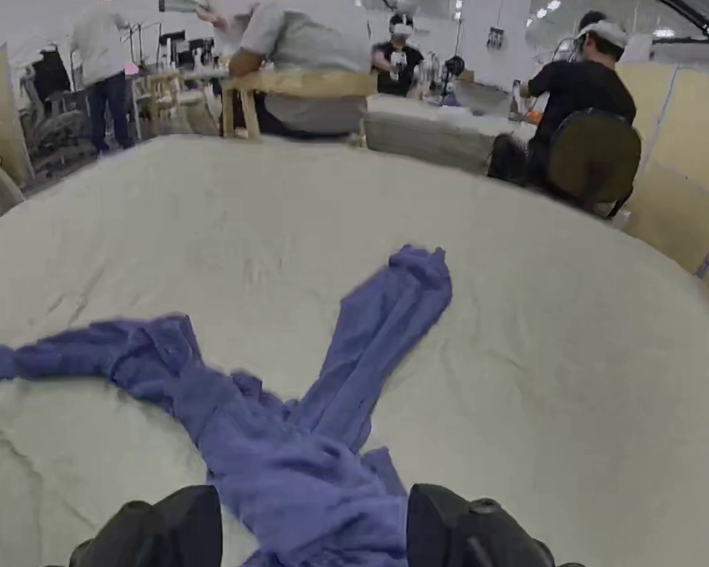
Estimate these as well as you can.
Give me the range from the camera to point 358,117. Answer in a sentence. Along the camera's viewing axis, point 358,117 is 128 cm out.
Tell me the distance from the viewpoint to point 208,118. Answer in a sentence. The estimated depth of point 208,118 from the camera is 315 cm.
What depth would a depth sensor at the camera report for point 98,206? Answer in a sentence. Relative to the camera, point 98,206 sits at a depth of 62 cm.
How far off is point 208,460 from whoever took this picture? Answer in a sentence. Point 208,460 has a depth from the camera of 22 cm.
